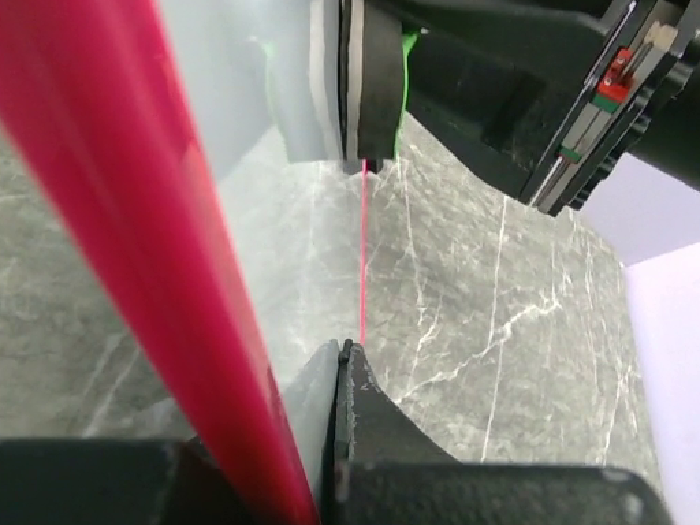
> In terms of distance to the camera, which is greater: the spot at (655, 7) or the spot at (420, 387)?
spot at (420, 387)
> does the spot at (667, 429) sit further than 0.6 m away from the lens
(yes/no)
Yes.
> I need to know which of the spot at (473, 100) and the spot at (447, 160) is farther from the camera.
spot at (447, 160)
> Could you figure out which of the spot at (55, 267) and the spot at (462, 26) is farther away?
spot at (55, 267)
